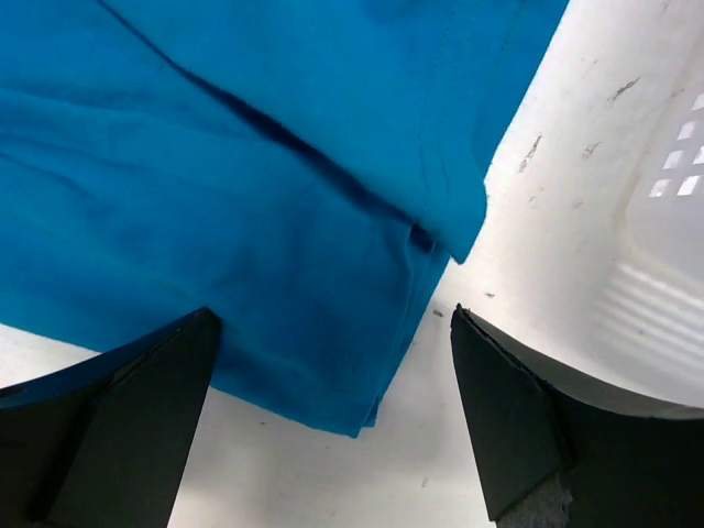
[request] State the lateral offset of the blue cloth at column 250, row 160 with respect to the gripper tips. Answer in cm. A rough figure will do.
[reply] 3 cm to the left.
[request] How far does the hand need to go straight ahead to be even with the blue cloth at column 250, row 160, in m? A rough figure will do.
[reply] 0.04 m.
